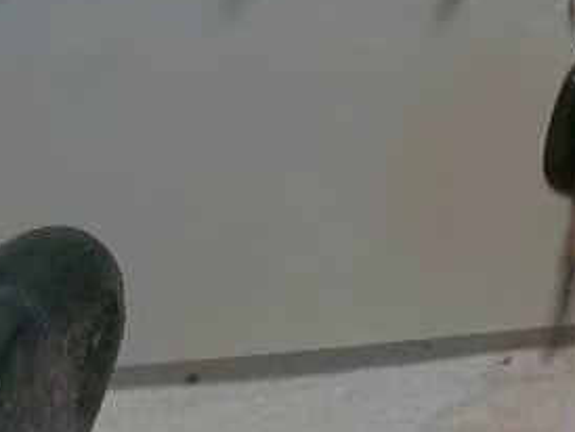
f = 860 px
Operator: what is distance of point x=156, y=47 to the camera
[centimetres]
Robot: 22.7 cm or so.
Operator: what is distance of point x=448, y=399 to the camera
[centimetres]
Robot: 30.1 cm or so.
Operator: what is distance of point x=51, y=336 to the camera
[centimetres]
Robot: 7.9 cm or so.
